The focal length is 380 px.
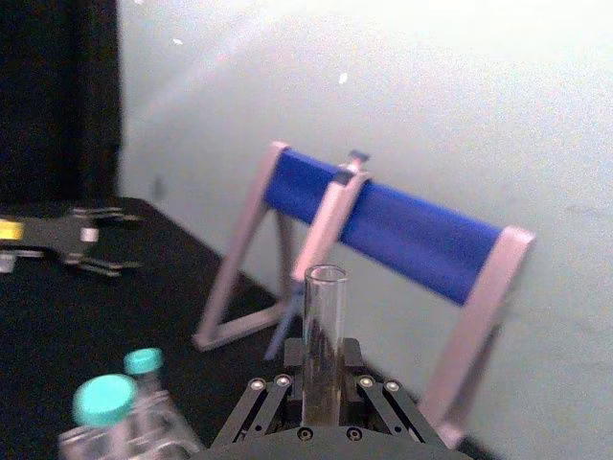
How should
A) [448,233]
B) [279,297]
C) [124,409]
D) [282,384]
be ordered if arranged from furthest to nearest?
[279,297]
[448,233]
[124,409]
[282,384]

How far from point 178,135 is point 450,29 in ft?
1.92

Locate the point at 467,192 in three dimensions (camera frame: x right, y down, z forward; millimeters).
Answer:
(178, -42, 410)

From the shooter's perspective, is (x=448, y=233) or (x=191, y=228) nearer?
(x=448, y=233)

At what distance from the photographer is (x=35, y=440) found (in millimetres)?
340

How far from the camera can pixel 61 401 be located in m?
0.38

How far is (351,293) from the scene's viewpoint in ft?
1.78

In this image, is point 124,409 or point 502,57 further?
point 502,57

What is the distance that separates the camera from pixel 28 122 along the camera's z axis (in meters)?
0.88

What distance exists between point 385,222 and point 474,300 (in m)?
0.10

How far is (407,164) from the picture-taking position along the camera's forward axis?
0.45 metres

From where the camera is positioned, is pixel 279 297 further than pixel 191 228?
No

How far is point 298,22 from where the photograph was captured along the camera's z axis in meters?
0.54

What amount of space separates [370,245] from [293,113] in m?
0.29

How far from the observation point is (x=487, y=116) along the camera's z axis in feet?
1.27

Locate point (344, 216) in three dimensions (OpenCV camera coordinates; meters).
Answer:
(0.038, -0.014, 0.363)

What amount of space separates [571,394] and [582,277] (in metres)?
0.12

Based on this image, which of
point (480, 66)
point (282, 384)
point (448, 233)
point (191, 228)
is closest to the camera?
point (282, 384)

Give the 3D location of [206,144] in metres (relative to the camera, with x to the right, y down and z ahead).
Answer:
(-0.192, -0.169, 0.739)

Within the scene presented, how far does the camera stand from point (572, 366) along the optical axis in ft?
1.20

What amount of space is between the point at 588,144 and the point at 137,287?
60.4 cm

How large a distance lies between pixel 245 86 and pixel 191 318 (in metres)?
0.39

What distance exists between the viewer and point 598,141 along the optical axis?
0.33m
